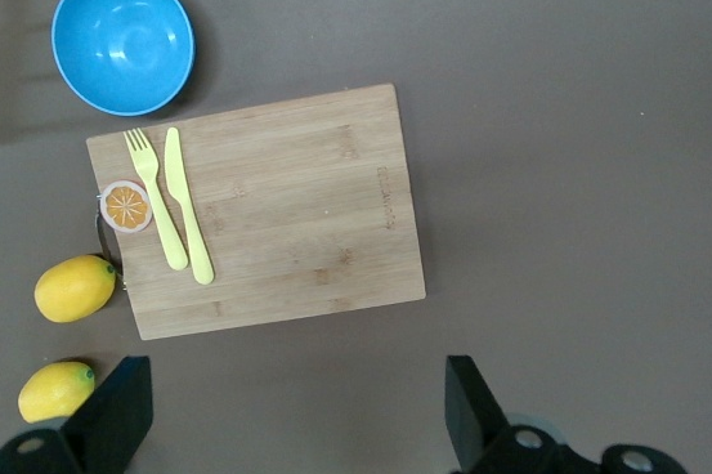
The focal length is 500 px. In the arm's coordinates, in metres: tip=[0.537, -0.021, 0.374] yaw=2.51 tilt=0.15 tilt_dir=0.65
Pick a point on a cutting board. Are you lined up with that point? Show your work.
Cutting board: at (290, 210)
Where the gripper would land: (335, 157)
Offset right in the picture: about -0.049 m
Offset up in the picture: about -0.056 m
Picture right, in the arm's axes = (cos(yaw), sin(yaw)) = (cos(2.51), sin(2.51)) = (-0.807, 0.590)
Picture up, in the arm's axes = (-sin(yaw), cos(yaw)) = (-0.590, -0.807)
Move = offset right * picture right + offset up * picture up = -0.049 * (-0.807, 0.590) + (-0.056) * (-0.590, -0.807) = (0.073, 0.016) m
Target = tip + move = (0.537, -0.021) + (0.073, 0.016) = (0.610, -0.005) m
Distance to move = sqrt(0.073^2 + 0.016^2) = 0.075 m
Lined up (within 0.02 m)? 0.075 >= 0.02, so no
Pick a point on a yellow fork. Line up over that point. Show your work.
Yellow fork: at (152, 192)
Where the gripper would land: (335, 157)
Offset right in the picture: about -0.194 m
Offset up in the picture: about -0.033 m
Picture right, in the arm's axes = (cos(yaw), sin(yaw)) = (cos(2.51), sin(2.51)) = (-0.807, 0.590)
Picture up, in the arm's axes = (-sin(yaw), cos(yaw)) = (-0.590, -0.807)
Move = offset right * picture right + offset up * picture up = -0.194 * (-0.807, 0.590) + (-0.033) * (-0.590, -0.807) = (0.176, -0.088) m
Target = tip + move = (0.537, -0.021) + (0.176, -0.088) = (0.713, -0.109) m
Distance to move = sqrt(0.176^2 + (-0.088)^2) = 0.197 m
Lined up already (within 0.02 m)? 0.197 >= 0.02, so no
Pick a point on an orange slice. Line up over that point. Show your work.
Orange slice: at (126, 205)
Where the gripper would land: (335, 157)
Offset right in the picture: about -0.225 m
Offset up in the picture: about -0.047 m
Picture right, in the arm's axes = (cos(yaw), sin(yaw)) = (cos(2.51), sin(2.51)) = (-0.807, 0.590)
Picture up, in the arm's axes = (-sin(yaw), cos(yaw)) = (-0.590, -0.807)
Move = offset right * picture right + offset up * picture up = -0.225 * (-0.807, 0.590) + (-0.047) * (-0.590, -0.807) = (0.209, -0.095) m
Target = tip + move = (0.537, -0.021) + (0.209, -0.095) = (0.746, -0.116) m
Distance to move = sqrt(0.209^2 + (-0.095)^2) = 0.230 m
Lined up already (within 0.02 m)? 0.230 >= 0.02, so no
